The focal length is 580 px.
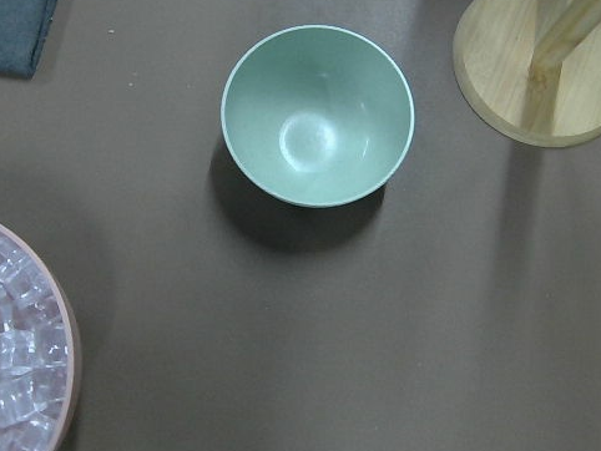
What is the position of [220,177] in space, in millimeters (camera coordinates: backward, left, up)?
(-444, 62, 37)

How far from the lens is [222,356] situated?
0.416 metres

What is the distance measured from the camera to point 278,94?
1.443 feet

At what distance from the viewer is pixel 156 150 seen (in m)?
0.447

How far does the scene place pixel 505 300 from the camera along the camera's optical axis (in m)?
0.432

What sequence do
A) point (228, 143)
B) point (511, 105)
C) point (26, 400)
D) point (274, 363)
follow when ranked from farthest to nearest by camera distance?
point (511, 105), point (274, 363), point (228, 143), point (26, 400)

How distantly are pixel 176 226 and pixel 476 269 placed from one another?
229 millimetres

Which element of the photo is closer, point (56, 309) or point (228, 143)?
point (56, 309)

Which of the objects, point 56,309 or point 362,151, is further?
point 362,151

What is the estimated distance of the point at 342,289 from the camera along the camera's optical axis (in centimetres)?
42.9

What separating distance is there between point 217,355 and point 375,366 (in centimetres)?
11.5

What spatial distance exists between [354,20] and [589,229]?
25.1 cm

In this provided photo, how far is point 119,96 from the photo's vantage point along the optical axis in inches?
17.94

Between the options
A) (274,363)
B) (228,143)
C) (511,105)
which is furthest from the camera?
(511,105)

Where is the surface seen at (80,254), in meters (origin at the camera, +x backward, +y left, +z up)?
(-0.428, 0.163, -0.022)

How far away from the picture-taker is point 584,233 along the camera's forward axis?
0.445 m

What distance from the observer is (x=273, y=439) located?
0.405 metres

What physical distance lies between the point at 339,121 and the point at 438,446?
0.819 ft

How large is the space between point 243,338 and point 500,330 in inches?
7.44

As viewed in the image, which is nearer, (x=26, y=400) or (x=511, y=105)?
(x=26, y=400)

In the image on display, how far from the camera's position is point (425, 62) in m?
0.472

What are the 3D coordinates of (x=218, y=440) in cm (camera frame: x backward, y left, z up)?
(-40.4, 5.7, -15.0)

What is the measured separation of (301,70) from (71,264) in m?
0.225
